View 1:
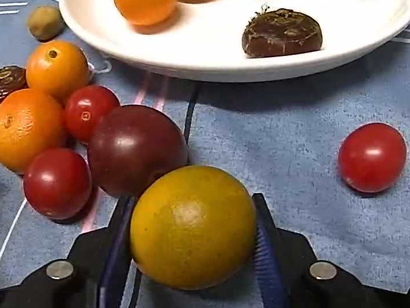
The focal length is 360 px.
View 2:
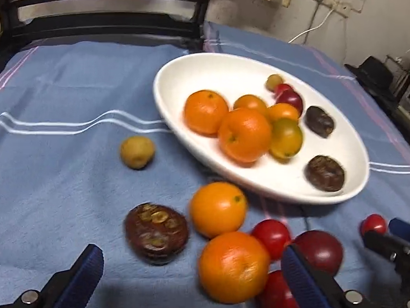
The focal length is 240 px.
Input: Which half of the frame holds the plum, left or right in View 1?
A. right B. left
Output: B
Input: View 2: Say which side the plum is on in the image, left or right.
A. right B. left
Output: A
